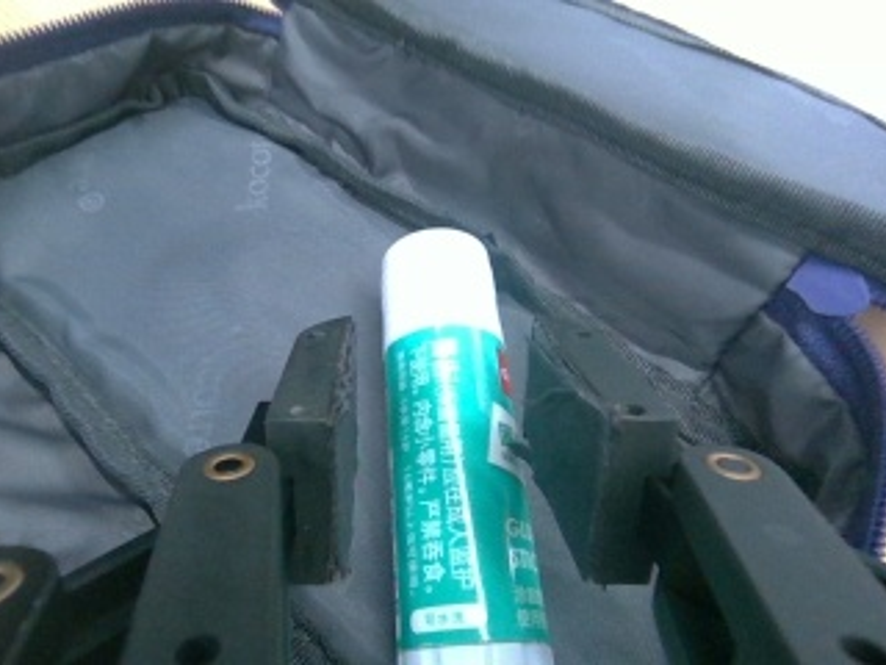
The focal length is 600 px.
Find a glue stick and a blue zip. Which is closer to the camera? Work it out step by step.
Glue stick: pixel (472, 619), depth ≈ 9.0 cm
Blue zip: pixel (4, 56), depth ≈ 14.6 cm
Depths: 9.0 < 14.6
Closer to the camera: glue stick
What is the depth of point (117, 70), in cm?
16.7
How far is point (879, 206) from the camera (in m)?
0.118
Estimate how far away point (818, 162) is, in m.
0.131
